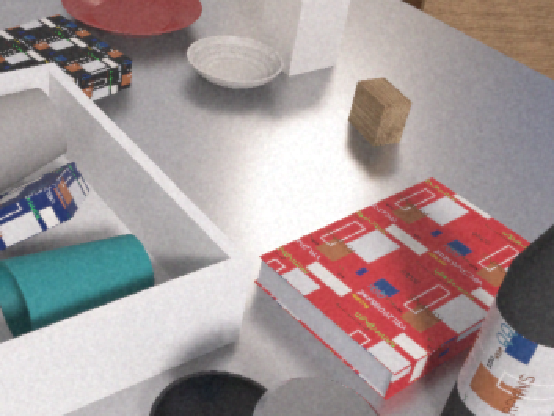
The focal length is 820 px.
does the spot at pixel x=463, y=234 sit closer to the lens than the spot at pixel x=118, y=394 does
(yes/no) no
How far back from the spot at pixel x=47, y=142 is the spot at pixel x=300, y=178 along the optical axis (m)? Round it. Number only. 0.14
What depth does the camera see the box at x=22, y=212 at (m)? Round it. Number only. 0.56
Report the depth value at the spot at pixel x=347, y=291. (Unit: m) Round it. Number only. 0.61
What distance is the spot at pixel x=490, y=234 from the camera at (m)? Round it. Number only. 0.70
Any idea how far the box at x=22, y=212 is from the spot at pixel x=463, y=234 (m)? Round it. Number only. 0.36
